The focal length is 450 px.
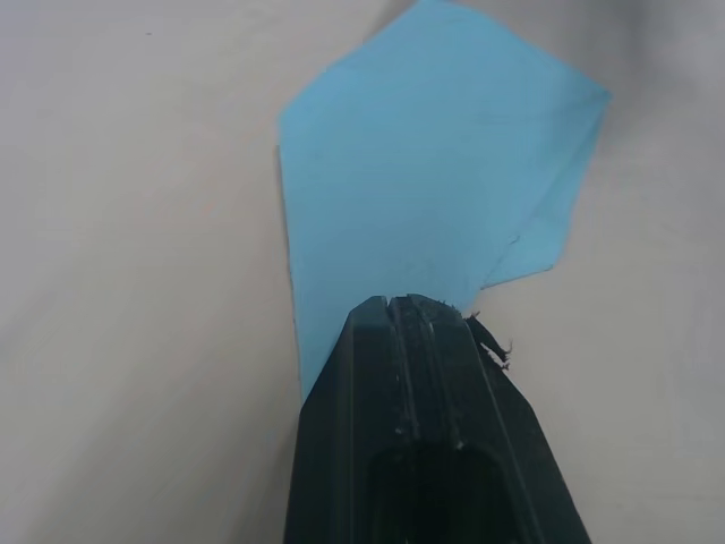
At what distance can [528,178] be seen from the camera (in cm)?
11.5

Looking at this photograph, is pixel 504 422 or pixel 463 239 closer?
pixel 504 422

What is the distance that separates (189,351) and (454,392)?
6.7cm

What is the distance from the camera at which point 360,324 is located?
73 millimetres

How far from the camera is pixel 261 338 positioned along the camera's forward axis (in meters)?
0.103

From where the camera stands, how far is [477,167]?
0.115 metres

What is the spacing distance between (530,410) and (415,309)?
23 mm

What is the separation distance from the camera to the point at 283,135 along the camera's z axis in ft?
0.412

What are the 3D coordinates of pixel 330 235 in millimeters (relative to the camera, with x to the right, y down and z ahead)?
(-8, -8, 106)

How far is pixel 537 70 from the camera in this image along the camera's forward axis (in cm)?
13.2

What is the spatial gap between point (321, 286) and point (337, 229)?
0.050ft

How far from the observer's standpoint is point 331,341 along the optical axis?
0.304 ft

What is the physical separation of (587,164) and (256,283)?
97 millimetres

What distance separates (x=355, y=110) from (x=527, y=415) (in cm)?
9.3

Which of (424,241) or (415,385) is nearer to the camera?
(415,385)

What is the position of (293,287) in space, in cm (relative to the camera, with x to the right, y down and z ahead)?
(-1.6, 0.4, 10.5)

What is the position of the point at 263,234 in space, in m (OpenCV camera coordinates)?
(-0.027, -0.010, 0.119)

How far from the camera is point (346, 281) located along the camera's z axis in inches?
3.90

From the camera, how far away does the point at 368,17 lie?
172 millimetres
